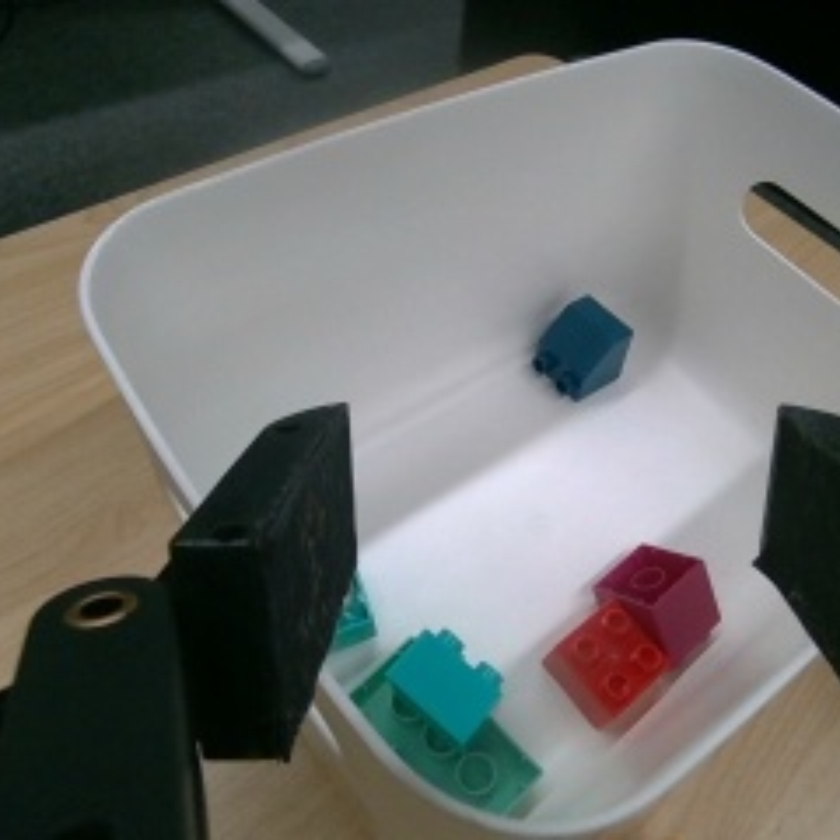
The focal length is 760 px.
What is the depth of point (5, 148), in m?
1.364
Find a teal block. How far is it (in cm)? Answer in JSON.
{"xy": [484, 771], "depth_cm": 23.8}
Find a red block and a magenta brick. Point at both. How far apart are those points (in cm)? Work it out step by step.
Red block: at (607, 659), depth ~ 26.9 cm
Magenta brick: at (659, 586), depth ~ 28.4 cm
Gap across the image ~ 3.2 cm
Depth gap = 28.4 - 26.9 = 1.5 cm
Total distance = sqrt(gap across the image**2 + depth gap**2) = sqrt(3.2**2 + 1.5**2) = 3.5 cm
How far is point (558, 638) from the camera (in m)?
0.292
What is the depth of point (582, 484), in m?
0.335
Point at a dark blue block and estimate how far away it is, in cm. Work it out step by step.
Pixel: (586, 337)
Opposite edges: (553, 380), (615, 318)
Apparent span = sqrt((615 - 553)**2 + (380 - 318)**2) = 88 px
Physical span ~ 4.0 cm
Distance from the camera = focal length * physical span / apparent span = 760 * 4.0 / 88 = 34.5 cm
